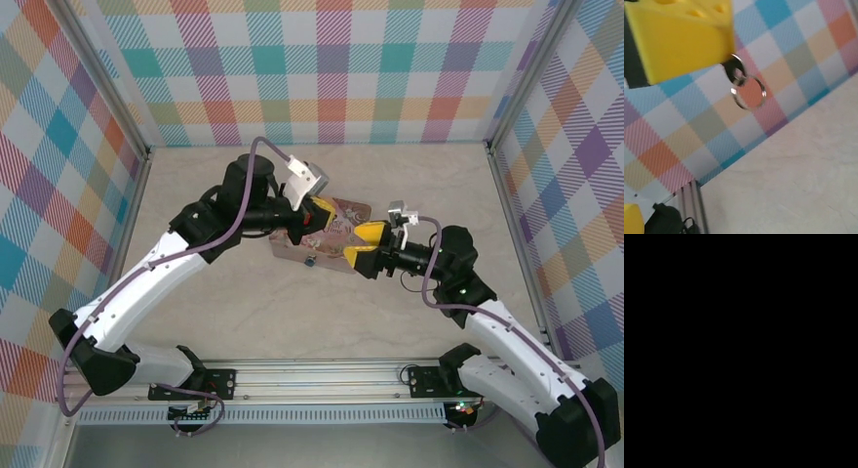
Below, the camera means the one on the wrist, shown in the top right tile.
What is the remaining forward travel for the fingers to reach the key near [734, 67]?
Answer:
roughly 1.5 inches
